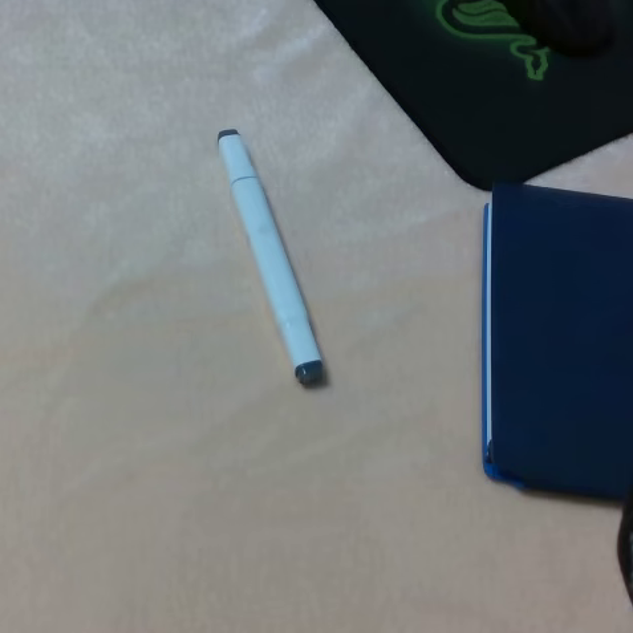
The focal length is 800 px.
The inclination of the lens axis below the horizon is 59°.
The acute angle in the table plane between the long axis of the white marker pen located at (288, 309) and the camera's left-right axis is 72°.
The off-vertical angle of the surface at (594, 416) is 87°.
